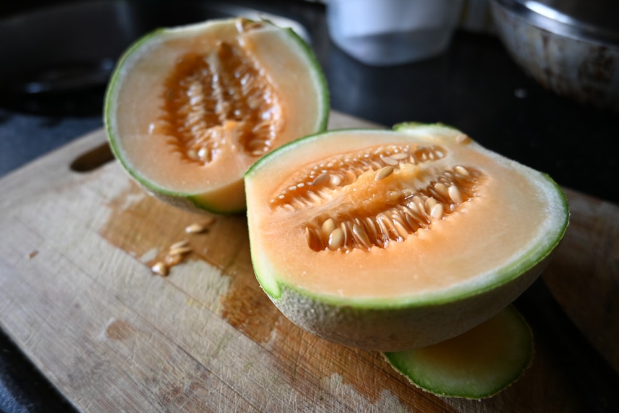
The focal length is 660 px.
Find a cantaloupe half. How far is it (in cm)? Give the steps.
Location: (398, 232)
Opposite edges: (250, 234), (564, 230)
Size in pixels = sqrt((564 - 250)**2 + (234 - 230)**2) = 314 px
Actual size ~ 14.0 cm
Depth = focal length * actual size / size in pixels = 660 * 14.0 / 314 = 29.4 cm
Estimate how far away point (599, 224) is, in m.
0.39
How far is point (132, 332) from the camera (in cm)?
34.3
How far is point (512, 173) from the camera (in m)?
0.32
